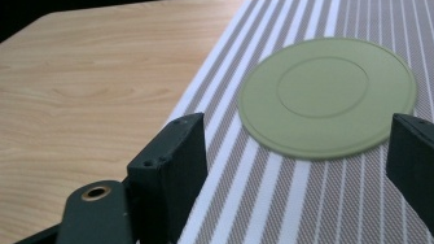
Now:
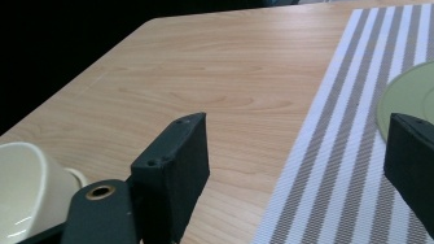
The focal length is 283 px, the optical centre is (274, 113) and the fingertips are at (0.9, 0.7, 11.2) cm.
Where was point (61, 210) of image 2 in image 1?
out of view
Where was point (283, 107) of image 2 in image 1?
[160, 95]
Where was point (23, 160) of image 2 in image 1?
out of view
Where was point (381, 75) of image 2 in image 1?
[253, 59]
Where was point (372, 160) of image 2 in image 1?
[225, 143]
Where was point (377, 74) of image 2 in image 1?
[250, 58]
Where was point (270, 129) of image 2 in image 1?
[143, 117]
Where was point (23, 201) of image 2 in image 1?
out of view
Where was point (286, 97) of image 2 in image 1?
[165, 86]
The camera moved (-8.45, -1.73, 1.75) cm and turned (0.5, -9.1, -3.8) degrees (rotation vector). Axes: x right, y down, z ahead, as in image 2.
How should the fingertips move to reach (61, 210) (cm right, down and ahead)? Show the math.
In image 1: out of view, so can't triangulate
Estimated depth ≈ 14.7 cm
Right of the camera = (x − centre x) × depth ÷ focal length = (61 − 274) × 14.7 ÷ 283 = -11.1 cm
Down from the camera = (y − centre y) × depth ÷ focal length = (210 − 113) × 14.7 ÷ 283 = 5.0 cm
From the fingertips = (right, down, depth) − fingertips = (-11.1, 5.0, 14.7) − (0.9, 0.7, 11.2) = (-12.0, 4.3, 3.5) cm
Would the fingertips close on that exact spot? no
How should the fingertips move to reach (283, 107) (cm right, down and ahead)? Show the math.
In image 1: (160, 95)
Lens distortion: small
Without the rotation = (160, 95) rotated by (-0.5, 9.1, 3.8) degrees = (211, 93)
Shift in x = 211 − 283 = -72 px
Pixels from centre = 211 − 274 = -63 px
Depth = (focal length × move right − pixels from centre × move ahead) ÷ shift = (283 × (-8.45) − (-63) × 1.75) ÷ (-72) = (-2391.35 − (-110.25)) ÷ (-72) = -2281.1 ÷ (-72) = 31.7 cm
Right of the camera = (x − centre x) × depth ÷ focal length = (283 − 274) × 31.7 ÷ 283 = 1.0 cm
Down from the camera = (y − centre y) × depth ÷ focal length = (107 − 113) × 31.7 ÷ 283 = -0.7 cm
From the fingertips = (right, down, depth) − fingertips = (1.0, -0.7, 31.7) − (0.9, 0.7, 11.2) = (0.1, -1.4, 20.5) cm
Would the fingertips close on that exact spot? no
